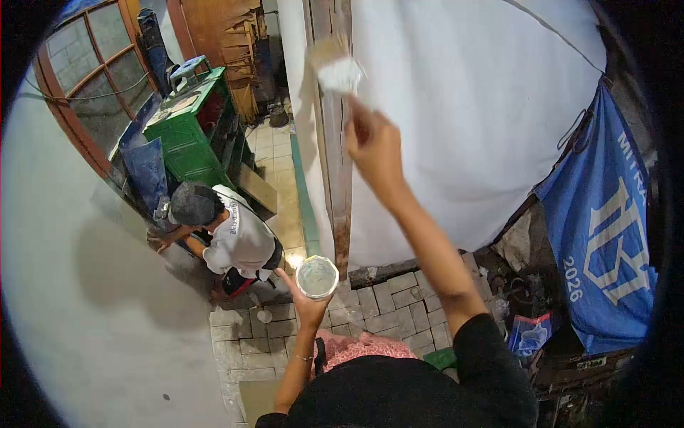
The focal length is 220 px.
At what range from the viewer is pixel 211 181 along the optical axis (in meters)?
1.12

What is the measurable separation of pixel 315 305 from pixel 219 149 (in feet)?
3.84

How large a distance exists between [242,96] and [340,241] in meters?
1.98

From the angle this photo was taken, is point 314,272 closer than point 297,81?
No

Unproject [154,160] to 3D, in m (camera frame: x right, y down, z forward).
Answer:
(-0.869, -0.278, 0.799)

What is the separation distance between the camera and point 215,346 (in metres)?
1.13

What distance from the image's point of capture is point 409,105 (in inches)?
18.54

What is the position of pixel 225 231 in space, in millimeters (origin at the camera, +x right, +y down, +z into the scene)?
(-450, 66, 871)

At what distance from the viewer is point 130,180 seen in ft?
2.45

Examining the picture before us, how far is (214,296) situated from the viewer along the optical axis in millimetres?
1351

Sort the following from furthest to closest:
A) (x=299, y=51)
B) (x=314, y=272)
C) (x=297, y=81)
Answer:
1. (x=314, y=272)
2. (x=297, y=81)
3. (x=299, y=51)

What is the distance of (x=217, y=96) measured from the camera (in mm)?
1109

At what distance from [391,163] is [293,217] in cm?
154.5

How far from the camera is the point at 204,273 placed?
1.25 metres

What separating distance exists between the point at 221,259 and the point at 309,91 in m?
0.80

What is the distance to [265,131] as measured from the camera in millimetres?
2214

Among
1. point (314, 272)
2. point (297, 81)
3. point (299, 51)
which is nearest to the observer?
point (299, 51)

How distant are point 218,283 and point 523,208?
2.21 metres

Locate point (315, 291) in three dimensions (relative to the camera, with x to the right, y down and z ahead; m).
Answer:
(-0.040, 0.204, 0.572)

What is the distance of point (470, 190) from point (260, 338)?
4.869 feet

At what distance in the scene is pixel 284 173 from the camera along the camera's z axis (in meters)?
1.96

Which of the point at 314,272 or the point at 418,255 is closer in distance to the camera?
the point at 418,255
